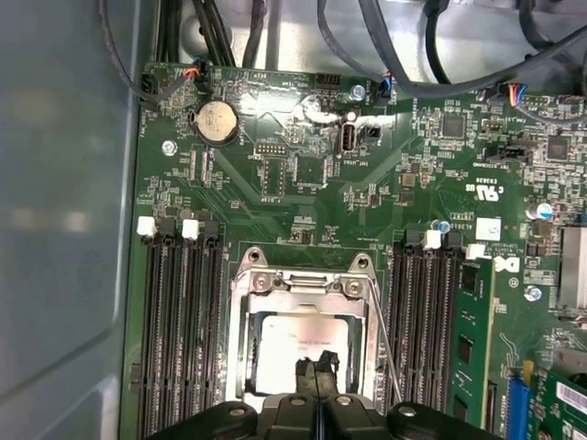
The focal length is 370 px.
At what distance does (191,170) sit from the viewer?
188 mm

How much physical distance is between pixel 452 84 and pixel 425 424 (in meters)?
0.16

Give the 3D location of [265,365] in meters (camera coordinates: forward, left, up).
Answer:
(0.181, 0.013, -0.070)

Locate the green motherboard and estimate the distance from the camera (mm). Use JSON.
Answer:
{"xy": [303, 183], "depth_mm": 190}

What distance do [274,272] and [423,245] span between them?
7.5 centimetres

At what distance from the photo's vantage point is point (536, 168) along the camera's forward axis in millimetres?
195

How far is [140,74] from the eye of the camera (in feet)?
0.59

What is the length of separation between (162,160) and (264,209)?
5.8 cm

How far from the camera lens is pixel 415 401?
0.19 m

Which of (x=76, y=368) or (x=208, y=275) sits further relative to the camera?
(x=208, y=275)

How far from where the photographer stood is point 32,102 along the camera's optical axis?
0.11 meters

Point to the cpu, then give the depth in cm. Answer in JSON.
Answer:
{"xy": [293, 341], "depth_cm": 18.1}

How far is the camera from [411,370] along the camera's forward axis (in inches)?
7.45

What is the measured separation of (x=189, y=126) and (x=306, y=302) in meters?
0.11

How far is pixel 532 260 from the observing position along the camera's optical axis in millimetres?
195

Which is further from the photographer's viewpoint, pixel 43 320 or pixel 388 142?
pixel 388 142

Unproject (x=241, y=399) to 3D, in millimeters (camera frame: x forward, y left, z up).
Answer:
(181, 25, -87)

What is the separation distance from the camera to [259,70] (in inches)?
7.45

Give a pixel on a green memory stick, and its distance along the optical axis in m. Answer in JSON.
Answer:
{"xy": [469, 353], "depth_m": 0.172}

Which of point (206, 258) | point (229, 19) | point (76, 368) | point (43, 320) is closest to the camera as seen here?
point (43, 320)
